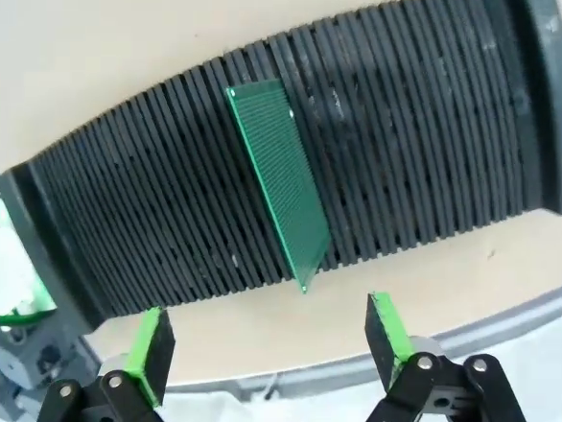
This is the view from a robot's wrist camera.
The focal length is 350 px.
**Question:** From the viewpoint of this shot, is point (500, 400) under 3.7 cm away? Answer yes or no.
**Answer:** No

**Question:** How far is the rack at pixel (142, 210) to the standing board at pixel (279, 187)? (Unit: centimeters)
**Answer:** Roughly 13.7 cm

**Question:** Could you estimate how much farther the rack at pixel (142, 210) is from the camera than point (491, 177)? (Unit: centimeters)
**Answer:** Roughly 4.3 cm

